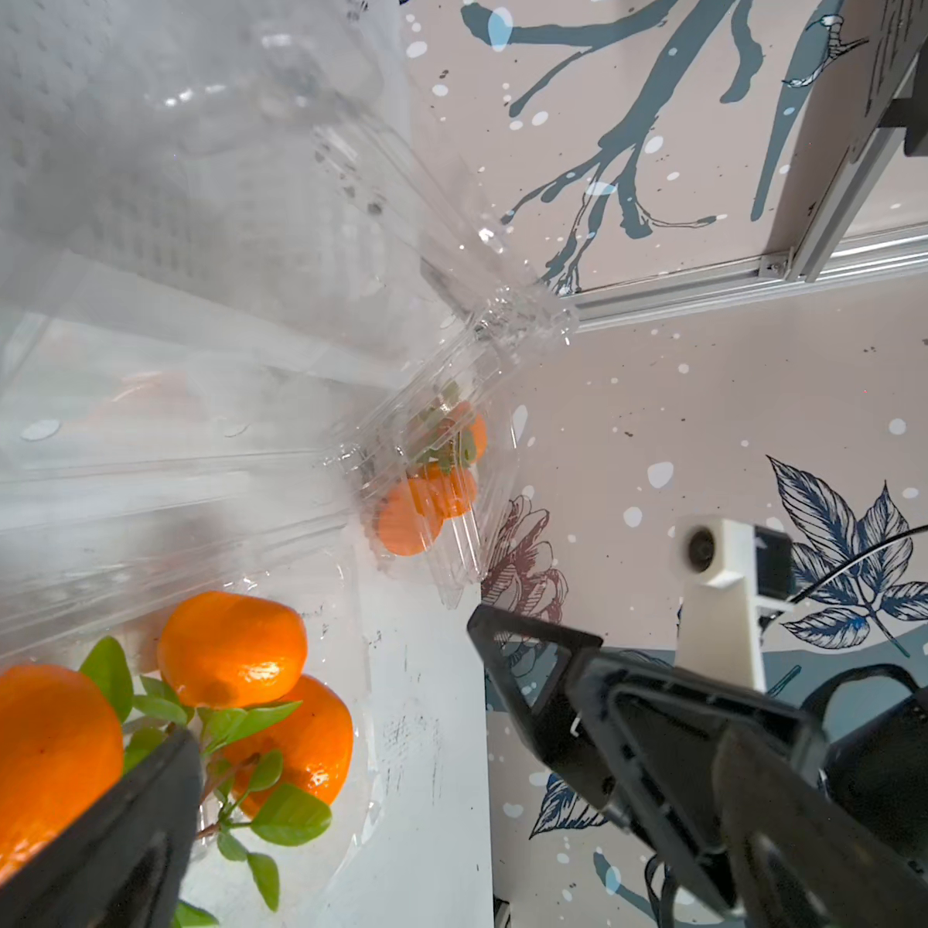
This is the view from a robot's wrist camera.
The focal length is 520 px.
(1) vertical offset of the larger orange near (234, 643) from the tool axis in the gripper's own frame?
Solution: Move the gripper 0.073 meters down.
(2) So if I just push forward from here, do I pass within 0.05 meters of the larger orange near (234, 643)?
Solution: no
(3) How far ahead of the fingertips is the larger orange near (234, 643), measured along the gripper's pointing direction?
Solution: About 0.095 meters along the axis.
